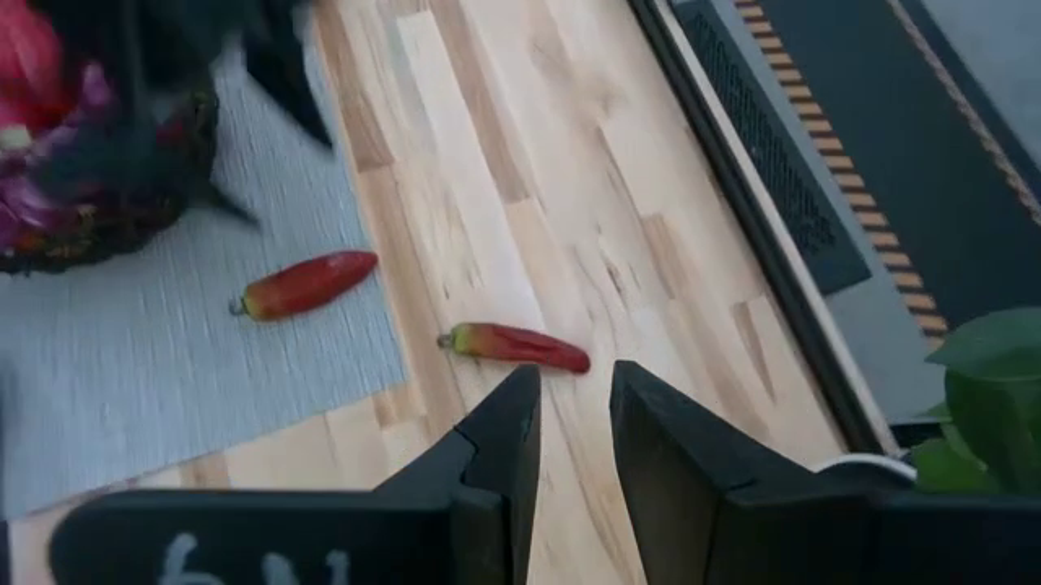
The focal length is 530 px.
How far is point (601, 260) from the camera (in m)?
0.531
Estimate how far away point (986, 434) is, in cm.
14.4
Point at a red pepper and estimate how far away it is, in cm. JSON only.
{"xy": [482, 340], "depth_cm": 48.1}
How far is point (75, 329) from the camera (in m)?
0.492
